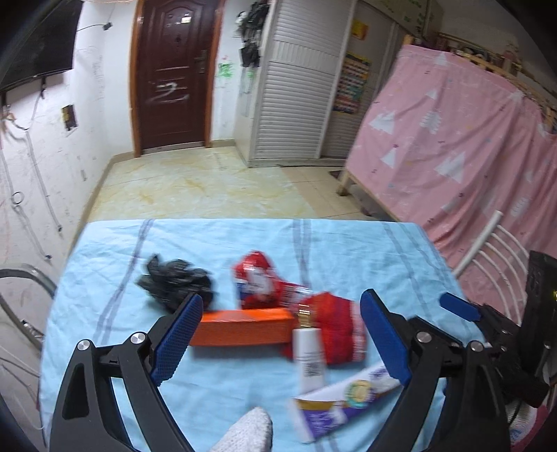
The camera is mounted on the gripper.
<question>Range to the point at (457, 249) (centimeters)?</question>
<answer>98.2 centimeters</answer>
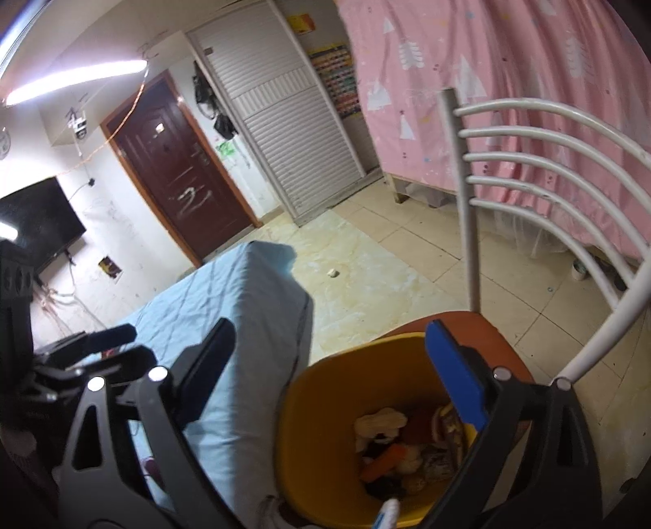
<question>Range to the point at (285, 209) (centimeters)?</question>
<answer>208.7 centimeters</answer>
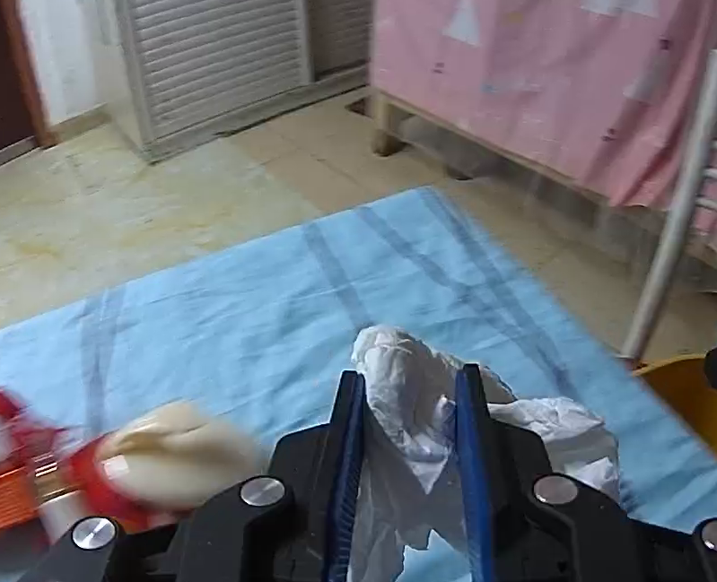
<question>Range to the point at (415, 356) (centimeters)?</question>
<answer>12.0 centimeters</answer>
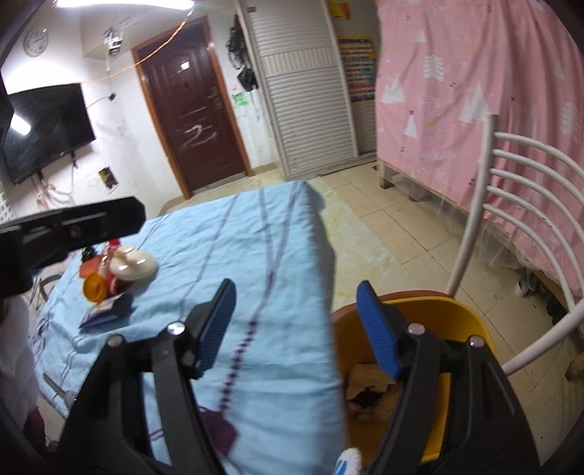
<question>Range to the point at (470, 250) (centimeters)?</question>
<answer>37.7 centimeters</answer>
